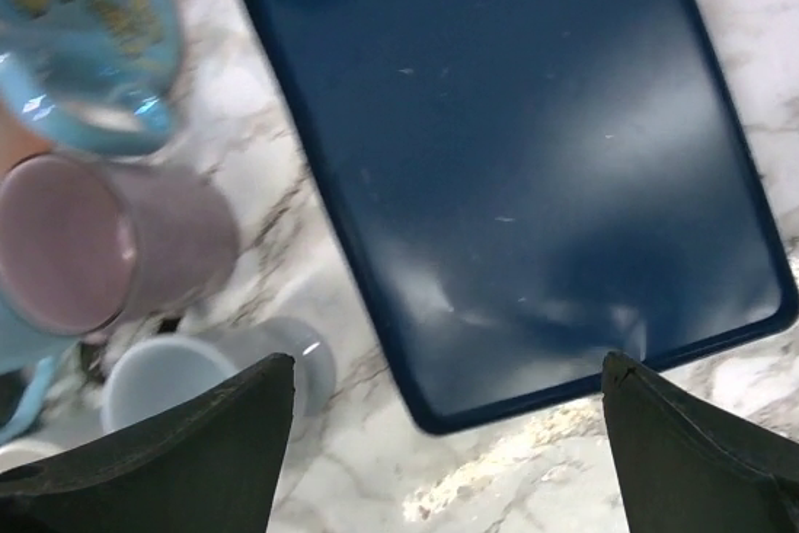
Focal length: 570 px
To tow the pale blue mug near (92, 40) toward the nearer side edge of the picture, do you pull it left?
A. yes
B. no

A. yes

With pixel x growing to the right, is the dark purple-grey mug near (108, 243)'s x-coordinate larger or smaller than the gripper's in the camera image?
A. larger
B. smaller

B. smaller

